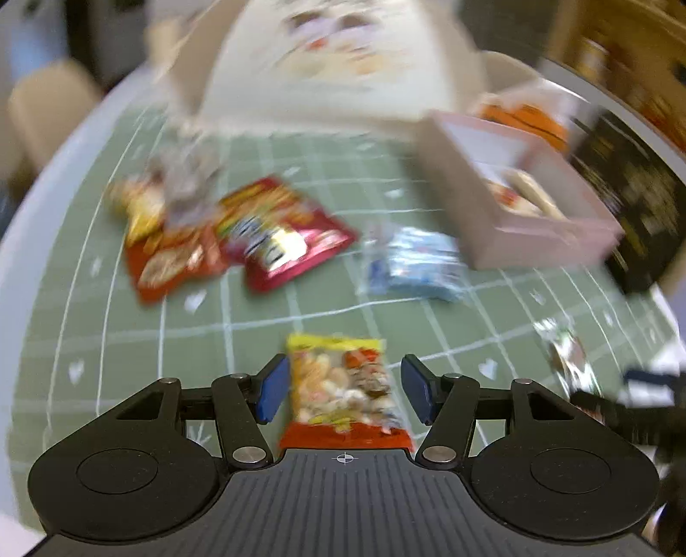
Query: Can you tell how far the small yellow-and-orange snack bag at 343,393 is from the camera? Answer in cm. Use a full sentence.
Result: The distance from the camera to the small yellow-and-orange snack bag at 343,393 is 17.3 centimetres.
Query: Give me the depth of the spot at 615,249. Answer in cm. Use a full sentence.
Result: Looking through the camera, the spot at 615,249 is about 30.4 centimetres away.
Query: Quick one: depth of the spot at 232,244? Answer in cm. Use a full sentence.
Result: From the viewpoint of this photo, the spot at 232,244 is 24.0 centimetres away.
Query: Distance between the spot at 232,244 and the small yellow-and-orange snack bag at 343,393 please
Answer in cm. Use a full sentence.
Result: As the crow flies, the spot at 232,244 to the small yellow-and-orange snack bag at 343,393 is 14.2 centimetres.
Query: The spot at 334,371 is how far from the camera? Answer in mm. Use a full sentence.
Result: The spot at 334,371 appears at a camera distance of 183 millimetres.
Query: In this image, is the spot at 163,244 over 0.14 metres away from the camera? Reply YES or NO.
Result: YES.
